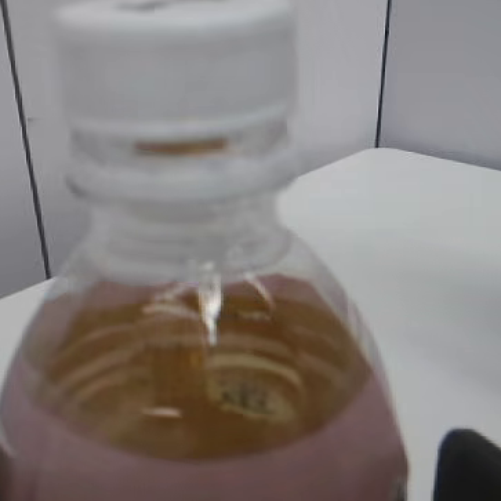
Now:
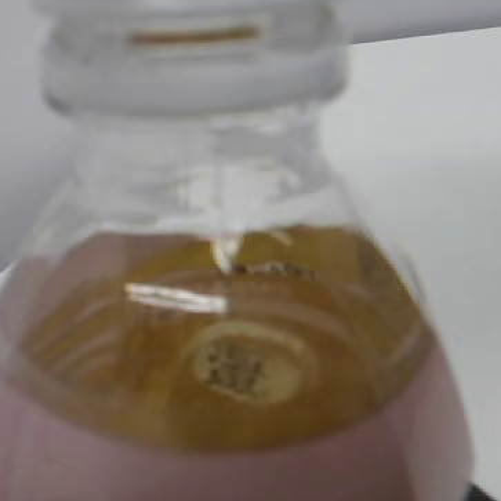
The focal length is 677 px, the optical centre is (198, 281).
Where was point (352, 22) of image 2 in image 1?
[494, 149]
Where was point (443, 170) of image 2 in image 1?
out of view
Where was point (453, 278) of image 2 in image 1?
out of view
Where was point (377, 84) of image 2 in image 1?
out of view
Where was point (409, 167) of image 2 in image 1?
out of view
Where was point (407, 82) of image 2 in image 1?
out of view
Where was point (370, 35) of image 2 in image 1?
out of view
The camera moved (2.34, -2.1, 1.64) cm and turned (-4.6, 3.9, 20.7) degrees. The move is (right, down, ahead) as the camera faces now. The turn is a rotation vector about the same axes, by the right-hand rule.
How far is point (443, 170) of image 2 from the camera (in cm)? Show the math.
Same point in image 1: out of view, so can't triangulate
Estimated depth ≈ 39.6 cm
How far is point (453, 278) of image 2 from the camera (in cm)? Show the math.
Same point in image 1: out of view, so can't triangulate
Estimated depth ≈ 32.1 cm
